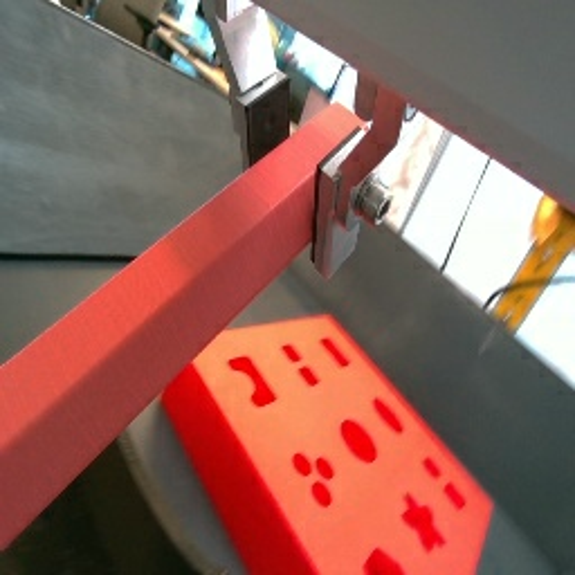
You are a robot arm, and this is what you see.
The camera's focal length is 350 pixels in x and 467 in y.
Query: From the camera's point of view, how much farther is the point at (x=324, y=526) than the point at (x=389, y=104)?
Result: approximately 0.122 m
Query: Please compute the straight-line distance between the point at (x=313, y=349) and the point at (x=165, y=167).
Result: approximately 0.262 m
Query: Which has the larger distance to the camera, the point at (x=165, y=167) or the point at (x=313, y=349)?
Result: the point at (x=165, y=167)
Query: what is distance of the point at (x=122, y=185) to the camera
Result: approximately 0.402 m
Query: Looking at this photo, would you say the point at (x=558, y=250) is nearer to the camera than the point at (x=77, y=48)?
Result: no
